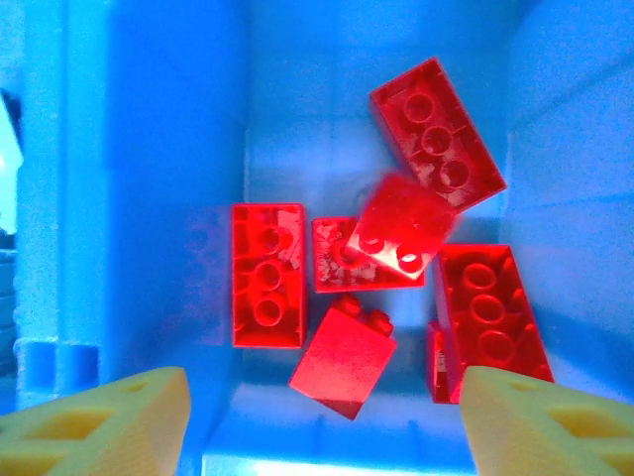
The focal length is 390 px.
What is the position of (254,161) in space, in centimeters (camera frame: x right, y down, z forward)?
(-3.1, -3.9, 18.8)

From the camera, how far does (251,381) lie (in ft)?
0.613

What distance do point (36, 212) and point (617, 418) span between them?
0.122 metres

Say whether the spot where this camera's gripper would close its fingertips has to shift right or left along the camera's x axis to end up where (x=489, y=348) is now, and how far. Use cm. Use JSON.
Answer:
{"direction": "right", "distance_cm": 6.0}

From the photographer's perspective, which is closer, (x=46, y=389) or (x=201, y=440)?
(x=46, y=389)

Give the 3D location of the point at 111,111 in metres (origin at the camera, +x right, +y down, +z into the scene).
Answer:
(-0.047, -0.030, 0.087)

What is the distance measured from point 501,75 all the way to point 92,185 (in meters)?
0.175

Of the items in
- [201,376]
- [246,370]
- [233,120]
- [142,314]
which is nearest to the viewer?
[142,314]

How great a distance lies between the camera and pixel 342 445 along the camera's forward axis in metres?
0.149

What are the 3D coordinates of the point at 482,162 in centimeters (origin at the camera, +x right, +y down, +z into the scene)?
(6.6, -3.2, 15.6)

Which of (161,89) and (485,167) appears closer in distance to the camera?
(161,89)

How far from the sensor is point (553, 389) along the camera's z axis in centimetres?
7.5

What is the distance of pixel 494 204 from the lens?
0.588 ft

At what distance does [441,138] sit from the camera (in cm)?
15.9

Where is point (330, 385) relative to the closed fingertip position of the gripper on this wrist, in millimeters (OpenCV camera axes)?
(3, 22, 61)

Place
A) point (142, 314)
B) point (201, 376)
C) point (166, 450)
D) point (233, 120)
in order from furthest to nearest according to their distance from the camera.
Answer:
point (233, 120) > point (201, 376) > point (142, 314) > point (166, 450)

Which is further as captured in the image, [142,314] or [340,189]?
[340,189]

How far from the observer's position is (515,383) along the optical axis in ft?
0.261

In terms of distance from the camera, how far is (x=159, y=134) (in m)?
0.108

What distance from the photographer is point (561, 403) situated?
0.070m

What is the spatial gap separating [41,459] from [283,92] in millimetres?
169

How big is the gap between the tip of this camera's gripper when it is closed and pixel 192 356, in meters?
0.061

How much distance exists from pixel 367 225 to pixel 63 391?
101 millimetres

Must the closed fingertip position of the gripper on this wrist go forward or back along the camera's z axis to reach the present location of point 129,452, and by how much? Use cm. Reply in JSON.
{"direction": "back", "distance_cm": 2.7}

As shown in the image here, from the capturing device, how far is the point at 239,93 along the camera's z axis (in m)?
0.173

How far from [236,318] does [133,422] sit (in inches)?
3.84
